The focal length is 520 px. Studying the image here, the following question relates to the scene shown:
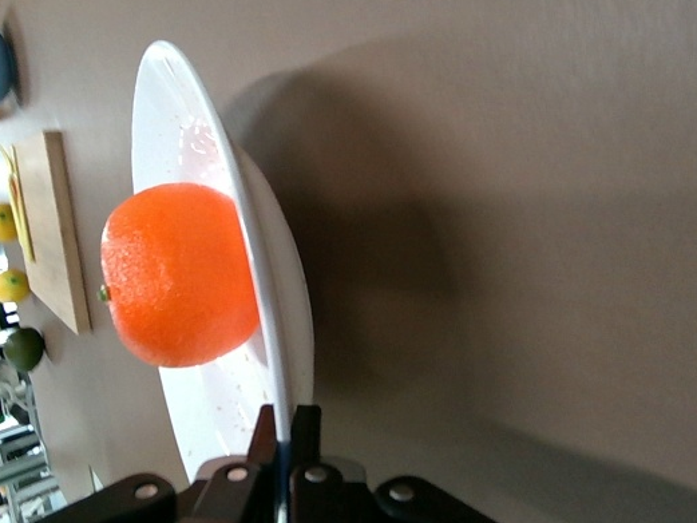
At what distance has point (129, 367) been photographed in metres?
0.51

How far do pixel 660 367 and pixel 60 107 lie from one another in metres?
0.59

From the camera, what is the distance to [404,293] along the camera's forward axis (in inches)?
7.57

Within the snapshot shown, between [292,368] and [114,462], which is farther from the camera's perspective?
[114,462]

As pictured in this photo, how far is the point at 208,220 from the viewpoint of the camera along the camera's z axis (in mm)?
181

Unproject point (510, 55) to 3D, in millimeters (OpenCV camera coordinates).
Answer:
(45, -57, 144)

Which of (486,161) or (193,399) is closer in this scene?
(486,161)

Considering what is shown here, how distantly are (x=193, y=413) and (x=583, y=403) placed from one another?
0.20 m

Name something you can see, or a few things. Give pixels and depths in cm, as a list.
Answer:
- orange [177, 276]: 17.1 cm
- plate [193, 127]: 21.8 cm

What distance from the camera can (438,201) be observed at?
173mm

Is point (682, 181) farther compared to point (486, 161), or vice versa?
point (486, 161)

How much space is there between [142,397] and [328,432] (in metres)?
0.31

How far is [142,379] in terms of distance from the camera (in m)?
0.48

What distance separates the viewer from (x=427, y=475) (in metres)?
0.20

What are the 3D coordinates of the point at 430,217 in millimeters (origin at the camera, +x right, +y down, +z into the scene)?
(27, -15, 177)

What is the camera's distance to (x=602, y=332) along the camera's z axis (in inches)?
5.50

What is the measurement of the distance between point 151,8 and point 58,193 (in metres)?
0.34

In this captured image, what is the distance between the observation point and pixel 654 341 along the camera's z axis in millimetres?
130
